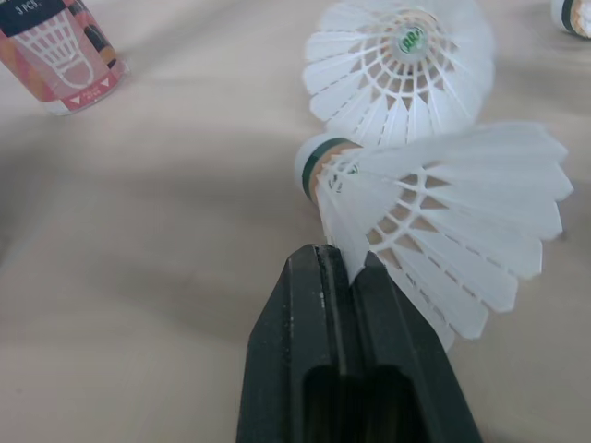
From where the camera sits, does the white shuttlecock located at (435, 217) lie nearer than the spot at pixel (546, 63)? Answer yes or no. Yes
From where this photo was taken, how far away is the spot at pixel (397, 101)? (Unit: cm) 16.0 centimeters
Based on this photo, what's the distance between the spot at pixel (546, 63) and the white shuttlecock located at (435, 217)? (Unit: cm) 10.1 centimeters
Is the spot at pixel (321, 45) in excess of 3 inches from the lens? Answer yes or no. Yes
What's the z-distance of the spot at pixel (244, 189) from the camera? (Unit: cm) 15.1 centimeters
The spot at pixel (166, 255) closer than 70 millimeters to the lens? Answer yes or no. No
